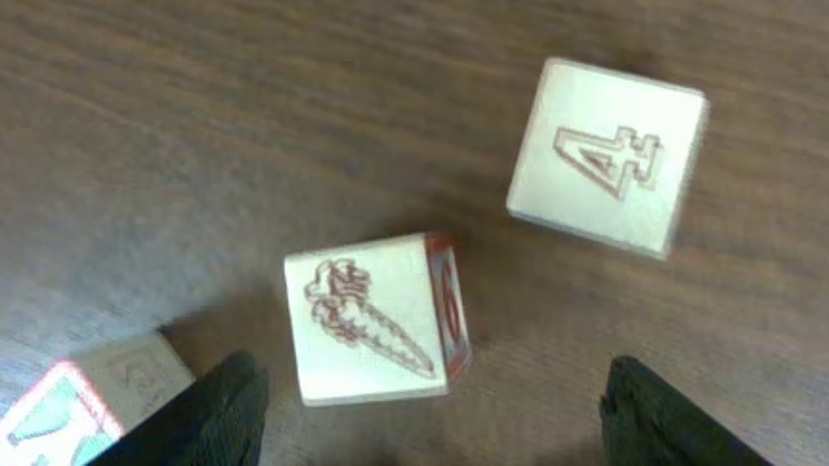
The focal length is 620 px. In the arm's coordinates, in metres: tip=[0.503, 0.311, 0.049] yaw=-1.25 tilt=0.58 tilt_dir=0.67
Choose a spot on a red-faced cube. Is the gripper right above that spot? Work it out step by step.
Red-faced cube: at (111, 386)
Spot straight below the gripper: (465, 345)
Offset right in the image ≈ -0.081 m
Offset up in the image ≈ -0.013 m
Image right, in the arm's axes = (cos(yaw), sin(yaw)) = (cos(-1.25), sin(-1.25)) = (0.315, -0.949)
Image up, in the arm's axes = (-sin(yaw), cos(yaw)) = (0.949, 0.315)
Move = offset right · image right + offset up · image up = -0.081 · (0.315, -0.949) + (-0.013) · (0.949, 0.315) = (-0.038, 0.073) m
New position = tip + move = (0.503, 0.311) + (-0.038, 0.073) = (0.465, 0.384) m
Length of the move = √((-0.038)² + 0.073²) = 0.082 m
Lined up (within 0.02 m)? 0.082 ≥ 0.02, so no
